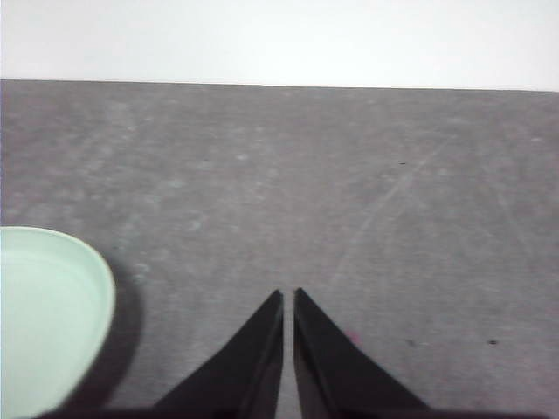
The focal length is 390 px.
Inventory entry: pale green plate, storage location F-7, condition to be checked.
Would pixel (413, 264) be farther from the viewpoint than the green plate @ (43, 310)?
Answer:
Yes
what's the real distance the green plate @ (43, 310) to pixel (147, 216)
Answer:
4.6 inches
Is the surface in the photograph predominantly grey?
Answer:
Yes, it is grey.
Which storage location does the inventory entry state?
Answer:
F-7
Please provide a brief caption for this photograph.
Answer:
Pale green plate on a grey surface
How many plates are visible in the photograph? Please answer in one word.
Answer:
One
